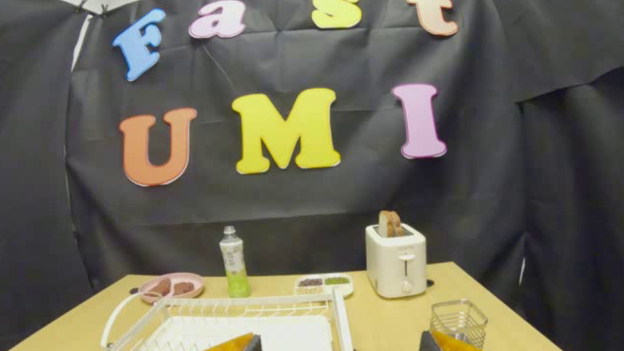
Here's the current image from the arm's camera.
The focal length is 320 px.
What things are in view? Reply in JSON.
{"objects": ["letters", "black cloth", "table", "plate", "bottle", "divided dish", "toaster", "bread", "wire basket", "wire rack"]}

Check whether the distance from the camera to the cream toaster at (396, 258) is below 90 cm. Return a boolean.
true

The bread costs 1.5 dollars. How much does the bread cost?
1.5 dollars

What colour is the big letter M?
The letter M is yellow.

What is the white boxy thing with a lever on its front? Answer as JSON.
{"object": "toaster"}

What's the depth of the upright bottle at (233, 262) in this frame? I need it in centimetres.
approx. 79.0 cm

